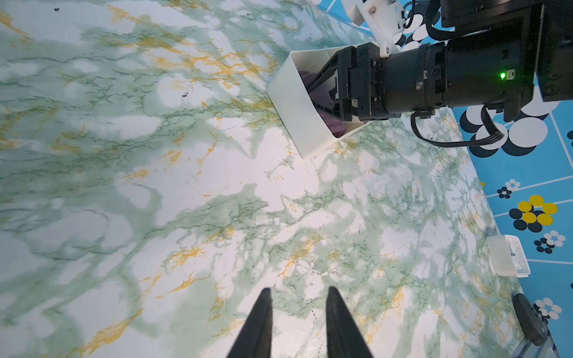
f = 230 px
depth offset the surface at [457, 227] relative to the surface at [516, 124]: -12.0 centimetres
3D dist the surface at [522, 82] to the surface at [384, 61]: 10.9 centimetres
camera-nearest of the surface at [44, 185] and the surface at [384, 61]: the surface at [44, 185]
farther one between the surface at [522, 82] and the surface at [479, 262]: the surface at [479, 262]
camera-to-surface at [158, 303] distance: 20.3 centimetres
